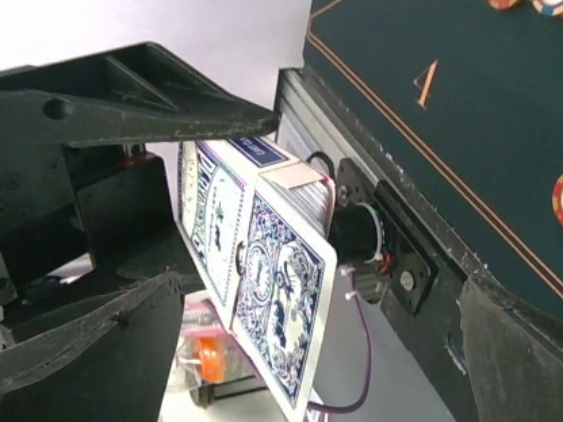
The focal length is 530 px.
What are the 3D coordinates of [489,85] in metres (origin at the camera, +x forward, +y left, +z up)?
(0.393, -0.158, 0.095)

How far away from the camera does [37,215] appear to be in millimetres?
229

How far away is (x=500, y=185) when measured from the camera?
1.294ft

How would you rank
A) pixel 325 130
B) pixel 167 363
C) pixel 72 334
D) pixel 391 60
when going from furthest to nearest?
pixel 325 130
pixel 391 60
pixel 167 363
pixel 72 334

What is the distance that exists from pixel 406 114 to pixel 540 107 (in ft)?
0.53

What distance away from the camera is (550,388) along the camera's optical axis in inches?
3.36

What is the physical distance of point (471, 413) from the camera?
0.46 m

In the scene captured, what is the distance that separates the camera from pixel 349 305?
665 mm

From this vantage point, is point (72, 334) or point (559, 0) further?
point (559, 0)

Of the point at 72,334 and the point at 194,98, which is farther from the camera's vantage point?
the point at 194,98

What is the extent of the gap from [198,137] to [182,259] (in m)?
0.07

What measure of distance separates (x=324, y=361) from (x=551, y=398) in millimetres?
705

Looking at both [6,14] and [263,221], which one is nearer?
[263,221]

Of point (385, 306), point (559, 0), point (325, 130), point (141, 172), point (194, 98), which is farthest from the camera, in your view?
point (325, 130)

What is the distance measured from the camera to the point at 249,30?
27.62 inches

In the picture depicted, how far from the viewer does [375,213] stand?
55.7 centimetres

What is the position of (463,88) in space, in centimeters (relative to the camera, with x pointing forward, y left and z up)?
(41.9, -14.7, 9.9)

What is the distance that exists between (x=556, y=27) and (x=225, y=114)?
24.8cm

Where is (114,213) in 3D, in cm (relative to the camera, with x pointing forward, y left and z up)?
(25.2, 7.7, -0.1)

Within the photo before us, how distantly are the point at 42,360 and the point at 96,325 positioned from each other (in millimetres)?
18

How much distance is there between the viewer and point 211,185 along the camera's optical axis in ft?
0.70

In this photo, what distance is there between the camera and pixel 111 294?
0.24m
